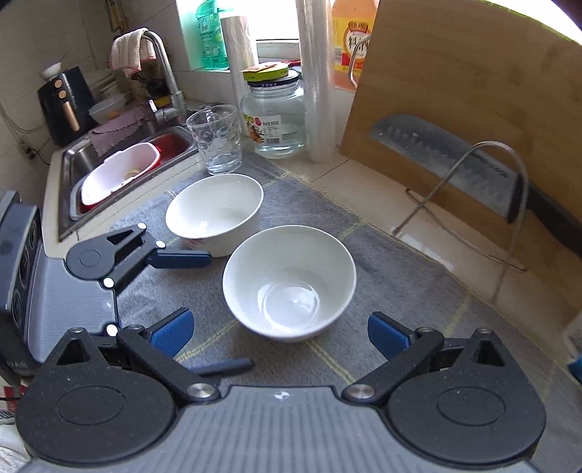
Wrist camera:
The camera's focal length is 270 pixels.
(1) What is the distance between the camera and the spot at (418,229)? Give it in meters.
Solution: About 0.298 m from the camera.
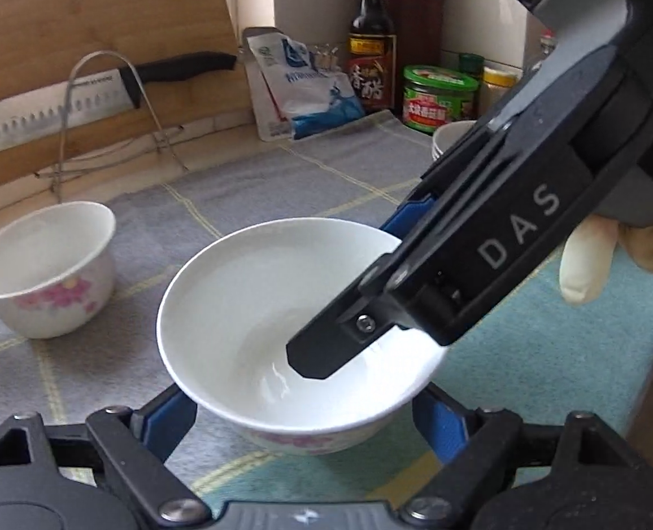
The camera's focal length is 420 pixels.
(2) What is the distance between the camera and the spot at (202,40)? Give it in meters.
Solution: About 0.410 m from the camera.
